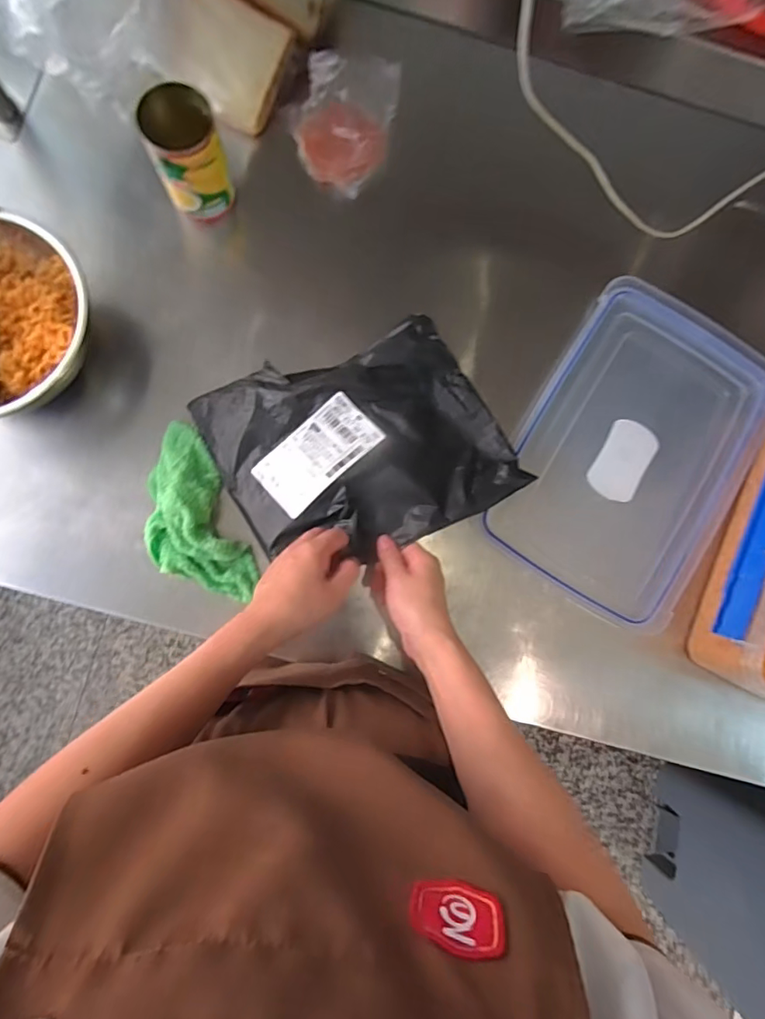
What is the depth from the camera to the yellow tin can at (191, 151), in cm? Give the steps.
Edge pixels: (161, 83), (214, 220)
Real span across the view ≈ 15.8 cm
Apparent span = √((214 - 161)² + (220 - 83)²) = 147 px
Focal length ≈ 510 px
Distance from the camera = focal length × real span / apparent span = 510 × 15.8 / 147 = 54.8 cm
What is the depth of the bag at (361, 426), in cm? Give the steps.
Edge pixels: (235, 505), (476, 390)
Real span across the view ≈ 28.6 cm
Apparent span = √((476 - 235)² + (505 - 390)²) = 267 px
Distance from the camera = focal length × real span / apparent span = 510 × 28.6 / 267 = 54.6 cm
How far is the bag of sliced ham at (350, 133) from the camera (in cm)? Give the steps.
Edge pixels: (373, 56), (339, 195)
Real span across the view ≈ 16.1 cm
Apparent span = √((373 - 339)² + (195 - 56)²) = 143 px
Distance from the camera = focal length × real span / apparent span = 510 × 16.1 / 143 = 57.4 cm
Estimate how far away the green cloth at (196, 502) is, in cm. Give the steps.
Edge pixels: (168, 426), (244, 604)
Real span across the view ≈ 20.2 cm
Apparent span = √((244 - 168)² + (604 - 426)²) = 194 px
Distance from the camera = focal length × real span / apparent span = 510 × 20.2 / 194 = 53.1 cm
